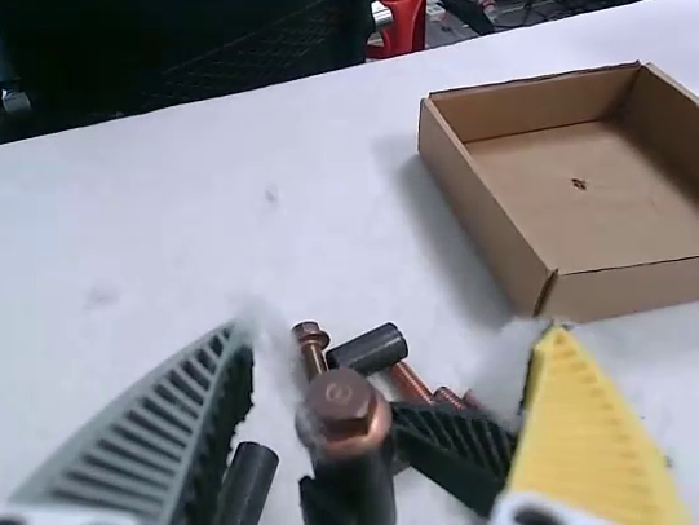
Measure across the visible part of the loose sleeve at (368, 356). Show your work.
Physical span ≈ 1.7 cm
Opposite edges: (359, 336), (376, 371)
Apparent span = √((376 - 359)² + (371 - 336)²) = 39 px
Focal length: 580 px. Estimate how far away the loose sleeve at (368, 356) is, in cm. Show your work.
Distance = focal length · physical span / apparent span = 580 · 1.7 / 39 = 25.3 cm
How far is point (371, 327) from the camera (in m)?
0.29
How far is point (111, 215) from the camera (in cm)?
37.1
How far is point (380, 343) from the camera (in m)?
0.27
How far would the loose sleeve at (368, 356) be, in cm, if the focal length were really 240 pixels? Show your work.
Distance = focal length · physical span / apparent span = 240 · 1.7 / 39 = 10.5 cm
